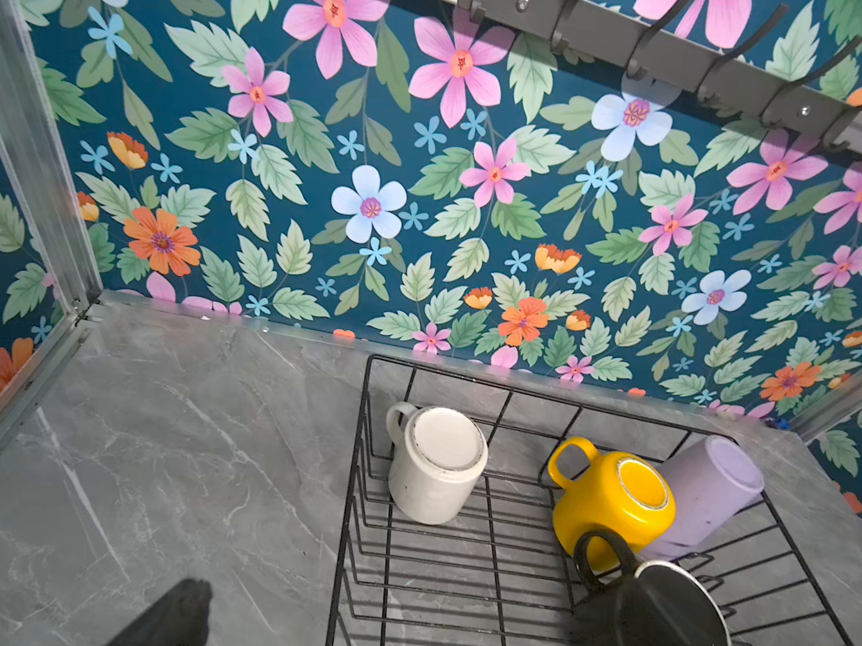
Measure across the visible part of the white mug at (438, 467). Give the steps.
True span ~ 10.8 cm
Edges: (435, 407), (441, 523)
Span in the image = sqrt((441 - 435)**2 + (523 - 407)**2) = 116 px
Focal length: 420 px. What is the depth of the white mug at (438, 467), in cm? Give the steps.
Distance = focal length * true span / span in the image = 420 * 10.8 / 116 = 39.1 cm
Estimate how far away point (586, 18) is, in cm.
34.8
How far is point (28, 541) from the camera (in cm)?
34.7
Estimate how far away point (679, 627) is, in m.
0.079
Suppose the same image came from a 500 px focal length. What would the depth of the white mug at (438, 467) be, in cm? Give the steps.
Distance = focal length * true span / span in the image = 500 * 10.8 / 116 = 46.6 cm
